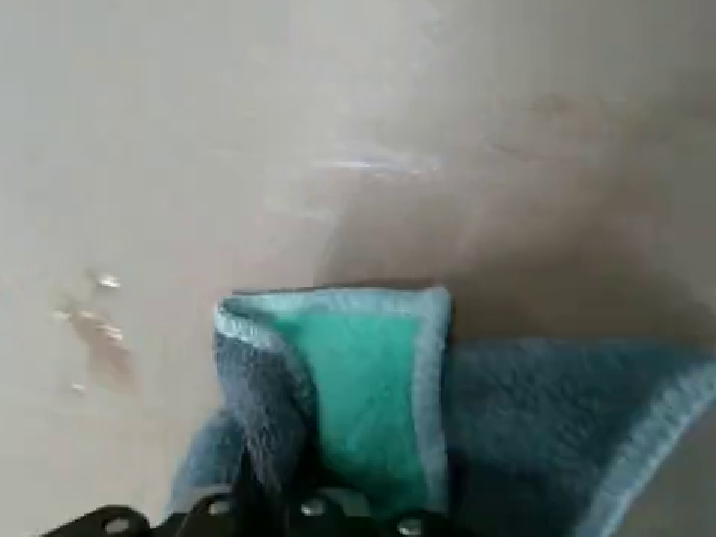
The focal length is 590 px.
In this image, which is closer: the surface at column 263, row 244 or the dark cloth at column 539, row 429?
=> dark cloth at column 539, row 429
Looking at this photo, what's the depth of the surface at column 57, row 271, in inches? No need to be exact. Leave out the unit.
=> 7
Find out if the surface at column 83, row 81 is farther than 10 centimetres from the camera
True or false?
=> true
